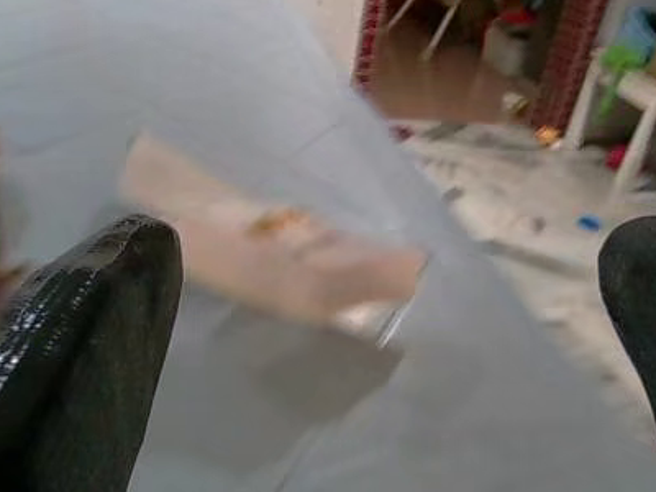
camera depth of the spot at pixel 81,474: 0.069 meters
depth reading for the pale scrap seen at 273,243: 0.275 meters
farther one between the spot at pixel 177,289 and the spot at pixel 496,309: the spot at pixel 496,309
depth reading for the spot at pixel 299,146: 0.424 meters
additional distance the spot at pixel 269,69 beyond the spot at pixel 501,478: 0.341 meters
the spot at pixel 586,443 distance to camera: 0.237 meters
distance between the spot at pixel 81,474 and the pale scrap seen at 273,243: 0.207 meters
